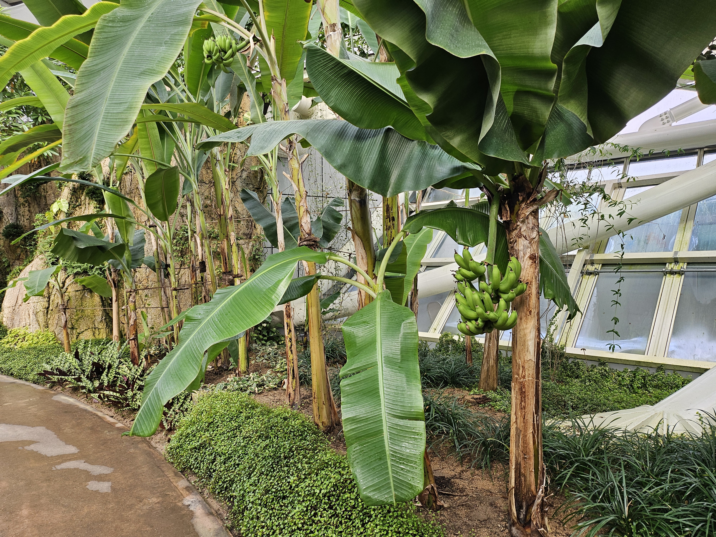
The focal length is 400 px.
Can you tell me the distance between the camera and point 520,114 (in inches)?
60.0

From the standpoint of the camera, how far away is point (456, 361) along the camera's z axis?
5324mm

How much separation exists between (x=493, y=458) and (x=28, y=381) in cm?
711

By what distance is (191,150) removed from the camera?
4.62 m

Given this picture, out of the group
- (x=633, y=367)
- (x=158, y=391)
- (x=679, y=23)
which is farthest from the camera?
(x=633, y=367)

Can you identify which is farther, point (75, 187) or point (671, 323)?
point (75, 187)

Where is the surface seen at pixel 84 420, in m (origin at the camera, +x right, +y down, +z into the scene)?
(-3.10, 1.73, 4.56)

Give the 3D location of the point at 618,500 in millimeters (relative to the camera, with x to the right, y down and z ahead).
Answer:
(1310, 1165, 2020)

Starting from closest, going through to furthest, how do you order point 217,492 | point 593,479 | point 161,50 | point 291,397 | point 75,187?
point 161,50 < point 593,479 < point 217,492 < point 291,397 < point 75,187

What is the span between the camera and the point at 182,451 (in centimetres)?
347

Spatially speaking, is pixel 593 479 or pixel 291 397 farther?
pixel 291 397

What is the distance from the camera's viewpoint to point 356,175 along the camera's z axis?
1.96 meters

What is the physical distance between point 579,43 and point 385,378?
138 cm

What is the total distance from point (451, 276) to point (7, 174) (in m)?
5.63

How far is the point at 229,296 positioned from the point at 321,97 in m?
1.09

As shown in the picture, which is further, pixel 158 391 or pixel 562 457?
pixel 562 457

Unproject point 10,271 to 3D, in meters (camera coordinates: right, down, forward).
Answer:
(-8.59, 0.07, 9.95)

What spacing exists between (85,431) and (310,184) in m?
6.31

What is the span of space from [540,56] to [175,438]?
3992 mm

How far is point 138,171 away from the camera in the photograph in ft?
17.0

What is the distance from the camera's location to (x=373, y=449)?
1.60 metres

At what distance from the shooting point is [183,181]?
18.1ft

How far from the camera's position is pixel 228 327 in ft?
6.30
